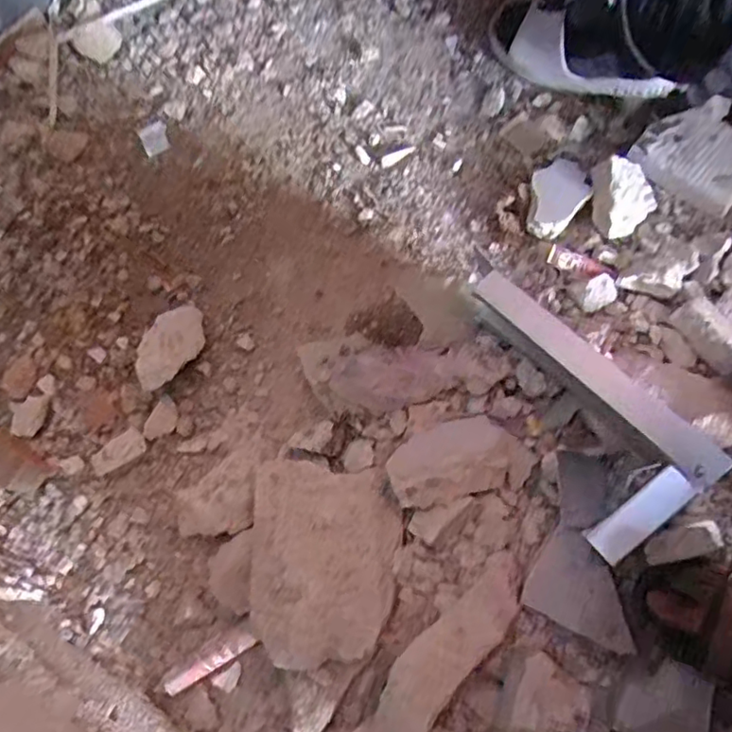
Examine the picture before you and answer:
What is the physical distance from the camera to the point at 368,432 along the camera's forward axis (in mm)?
662

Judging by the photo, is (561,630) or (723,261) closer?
(561,630)

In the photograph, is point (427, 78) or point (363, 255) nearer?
point (363, 255)

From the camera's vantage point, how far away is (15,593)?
59.6 cm

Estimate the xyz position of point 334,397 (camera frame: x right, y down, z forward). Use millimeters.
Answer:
(-36, 36, 676)

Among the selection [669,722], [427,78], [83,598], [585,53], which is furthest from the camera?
[427,78]

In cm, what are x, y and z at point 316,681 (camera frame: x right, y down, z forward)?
(-4.7, 30.1, 57.0)

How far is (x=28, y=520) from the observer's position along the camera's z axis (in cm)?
68.6

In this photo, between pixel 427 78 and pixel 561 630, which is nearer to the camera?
pixel 561 630

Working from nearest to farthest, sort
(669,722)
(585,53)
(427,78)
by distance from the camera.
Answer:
(669,722)
(585,53)
(427,78)

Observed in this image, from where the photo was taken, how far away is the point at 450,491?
59.1cm

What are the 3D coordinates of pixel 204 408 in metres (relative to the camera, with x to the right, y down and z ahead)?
(-0.194, 0.051, 0.718)

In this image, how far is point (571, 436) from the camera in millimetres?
622

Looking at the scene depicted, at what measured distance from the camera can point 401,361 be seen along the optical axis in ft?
2.081

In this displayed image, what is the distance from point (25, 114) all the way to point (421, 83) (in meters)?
0.582

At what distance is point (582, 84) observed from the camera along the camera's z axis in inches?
31.43

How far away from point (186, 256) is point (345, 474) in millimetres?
361

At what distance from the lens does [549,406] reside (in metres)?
0.643

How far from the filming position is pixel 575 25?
0.657m

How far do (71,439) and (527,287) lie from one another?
22.90 inches

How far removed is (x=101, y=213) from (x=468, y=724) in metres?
0.753

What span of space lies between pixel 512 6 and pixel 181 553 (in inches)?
29.57

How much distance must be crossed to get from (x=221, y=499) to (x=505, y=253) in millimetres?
449
